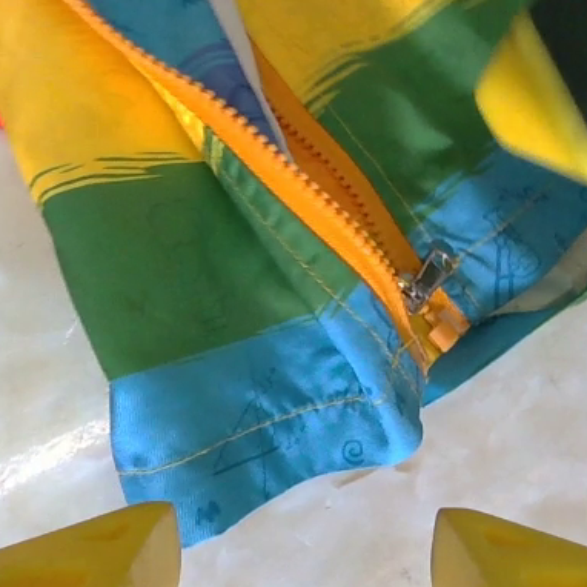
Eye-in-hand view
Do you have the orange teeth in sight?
yes
